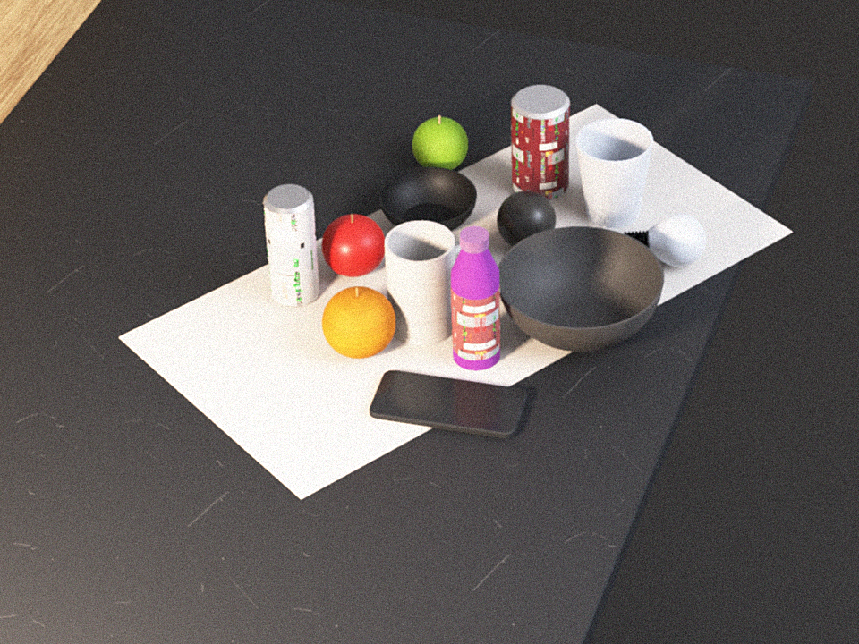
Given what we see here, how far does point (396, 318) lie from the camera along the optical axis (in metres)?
2.803

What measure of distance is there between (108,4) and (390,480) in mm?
990

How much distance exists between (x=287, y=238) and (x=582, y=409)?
369 mm

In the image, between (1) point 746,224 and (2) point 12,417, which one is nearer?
(2) point 12,417

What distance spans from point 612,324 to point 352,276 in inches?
12.82

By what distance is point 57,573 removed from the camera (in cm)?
255.7

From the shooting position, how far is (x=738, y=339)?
154.50 inches

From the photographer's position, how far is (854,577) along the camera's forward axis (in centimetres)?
352.7

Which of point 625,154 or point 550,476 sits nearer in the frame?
point 550,476

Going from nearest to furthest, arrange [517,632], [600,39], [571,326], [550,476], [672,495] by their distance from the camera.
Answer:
[517,632], [550,476], [571,326], [672,495], [600,39]

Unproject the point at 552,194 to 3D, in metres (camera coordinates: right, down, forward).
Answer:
(0.141, -0.146, 3.001)

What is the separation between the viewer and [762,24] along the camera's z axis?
4596mm

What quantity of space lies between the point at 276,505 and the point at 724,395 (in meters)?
1.338

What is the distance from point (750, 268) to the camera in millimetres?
4057

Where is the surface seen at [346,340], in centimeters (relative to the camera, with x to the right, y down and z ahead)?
(-8.7, 1.9, 275.6)

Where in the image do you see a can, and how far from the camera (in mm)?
(540,140), 2950 mm

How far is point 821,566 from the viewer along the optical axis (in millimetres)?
3545

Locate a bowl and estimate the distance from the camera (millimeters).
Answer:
(580, 286), 2868 millimeters

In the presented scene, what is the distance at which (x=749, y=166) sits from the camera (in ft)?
10.017
